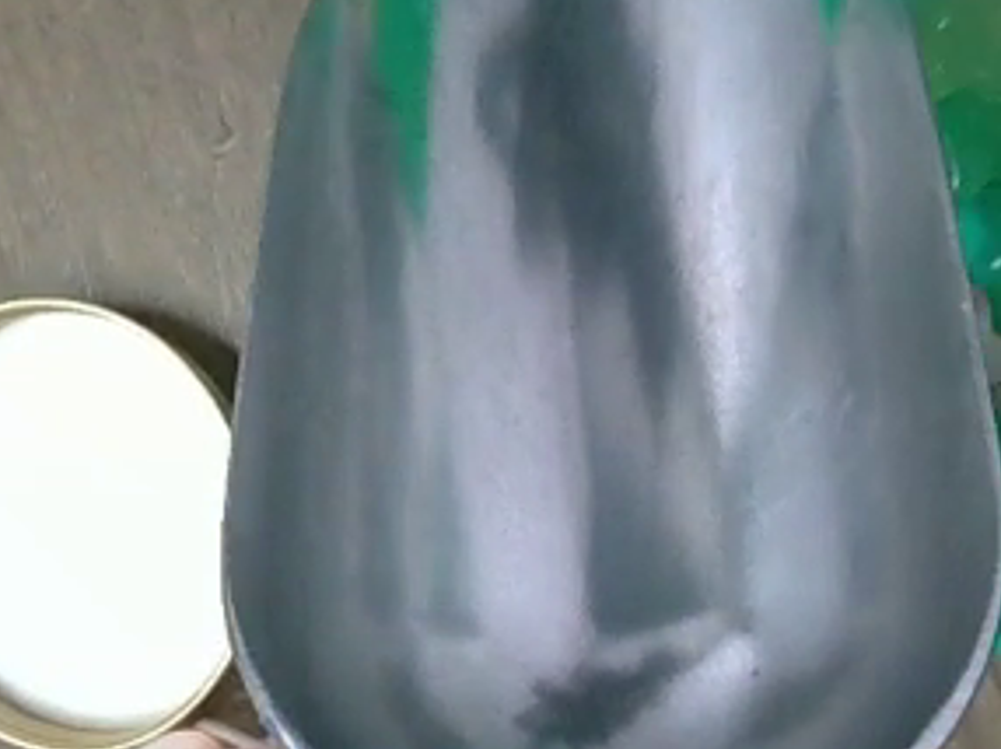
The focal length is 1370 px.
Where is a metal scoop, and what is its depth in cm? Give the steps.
Pixel: (614, 551)
Endpoints: (250, 689), (999, 589)
Size in the image = sqrt((999 - 250)^2 + (689 - 589)^2) = 756 px
Real size: about 5.3 cm
Distance from the camera = focal length * real size / size in the image = 1370 * 5.3 / 756 = 9.6 cm
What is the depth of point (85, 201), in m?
0.26
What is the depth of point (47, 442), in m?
0.26
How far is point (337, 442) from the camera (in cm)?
10.6
